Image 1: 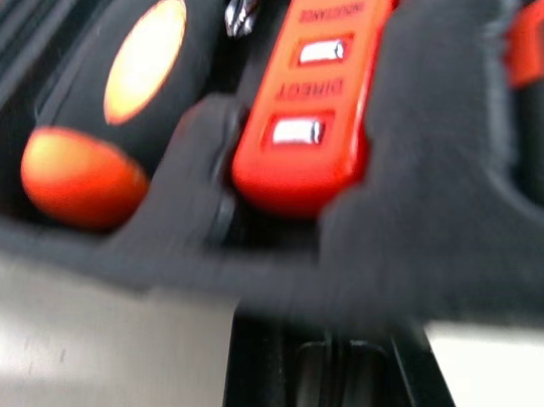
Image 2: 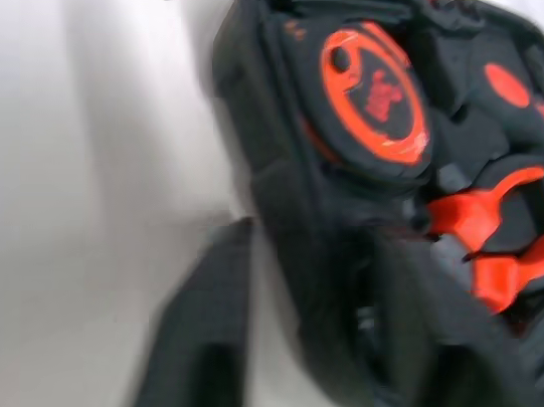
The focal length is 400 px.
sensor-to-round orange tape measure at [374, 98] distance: 11.5 cm
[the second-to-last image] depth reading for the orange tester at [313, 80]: 7.5 cm
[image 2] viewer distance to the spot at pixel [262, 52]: 9.7 cm
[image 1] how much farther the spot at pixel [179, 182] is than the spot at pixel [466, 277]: 2.1 cm
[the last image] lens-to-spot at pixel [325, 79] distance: 10.7 cm
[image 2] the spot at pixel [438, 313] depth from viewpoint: 6.4 cm
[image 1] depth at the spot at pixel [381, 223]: 6.1 cm
